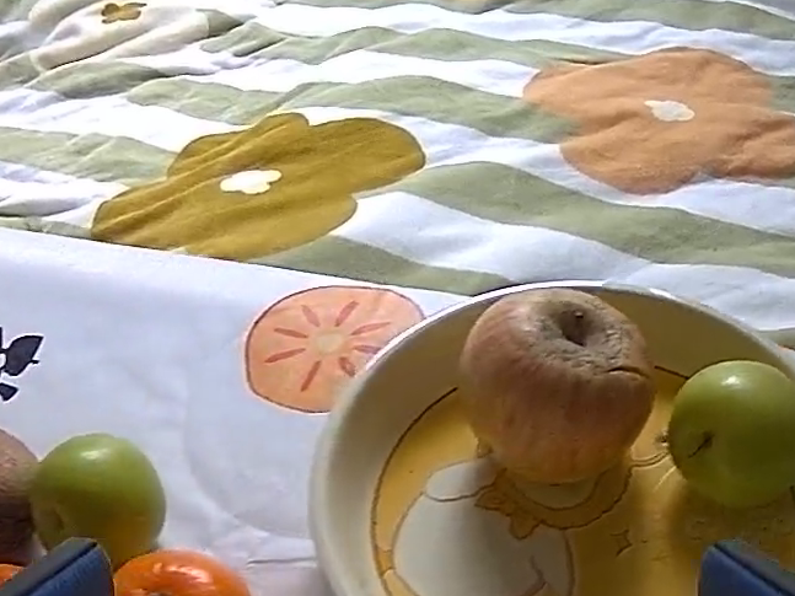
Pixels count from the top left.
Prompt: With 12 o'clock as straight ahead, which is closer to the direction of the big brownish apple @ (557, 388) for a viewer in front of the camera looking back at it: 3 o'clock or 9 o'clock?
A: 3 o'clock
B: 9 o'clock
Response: B

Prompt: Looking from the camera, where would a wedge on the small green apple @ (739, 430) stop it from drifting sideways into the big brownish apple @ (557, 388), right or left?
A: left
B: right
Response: A

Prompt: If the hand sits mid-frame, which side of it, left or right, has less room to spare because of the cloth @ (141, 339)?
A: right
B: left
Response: B

